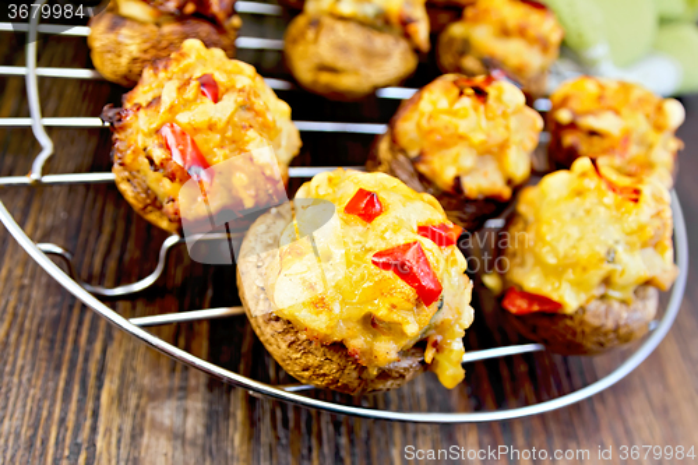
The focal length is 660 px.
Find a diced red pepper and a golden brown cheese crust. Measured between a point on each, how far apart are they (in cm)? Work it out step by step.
Diced red pepper: at (411, 270), depth ≈ 13.5 cm
Golden brown cheese crust: at (204, 124), depth ≈ 15.3 cm
Difference across the image ≈ 5.6 cm
Depth difference = 15.3 − 13.5 = 1.8 cm
Total distance = √(difference across the image² + depth difference²) = √(5.6² + 1.8²) = 5.9 cm
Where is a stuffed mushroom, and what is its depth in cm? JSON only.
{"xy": [358, 284], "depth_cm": 13.7}
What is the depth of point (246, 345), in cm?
17.3
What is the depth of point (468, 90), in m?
0.173
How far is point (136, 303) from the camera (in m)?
0.172
